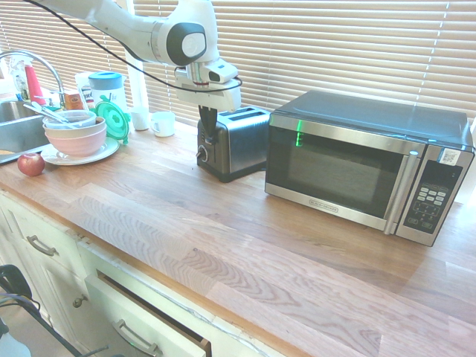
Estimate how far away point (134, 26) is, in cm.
62.9
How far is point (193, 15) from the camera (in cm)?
61.7
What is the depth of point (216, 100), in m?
0.75
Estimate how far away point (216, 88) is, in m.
0.74
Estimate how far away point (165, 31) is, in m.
0.58
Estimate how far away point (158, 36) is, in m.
0.59
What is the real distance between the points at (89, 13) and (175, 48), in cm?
17.3
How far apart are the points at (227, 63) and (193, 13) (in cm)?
13.9
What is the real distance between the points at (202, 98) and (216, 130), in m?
0.10
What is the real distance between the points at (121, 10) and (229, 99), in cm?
29.1
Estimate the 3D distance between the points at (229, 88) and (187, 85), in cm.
14.7
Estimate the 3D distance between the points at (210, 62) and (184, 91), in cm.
13.9
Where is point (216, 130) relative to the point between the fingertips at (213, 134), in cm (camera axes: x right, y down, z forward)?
0.9, -0.9, -1.1
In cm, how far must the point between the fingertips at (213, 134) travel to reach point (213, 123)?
4.6
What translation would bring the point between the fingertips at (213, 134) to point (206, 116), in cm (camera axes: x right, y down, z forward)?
-1.5, -4.3, -4.1
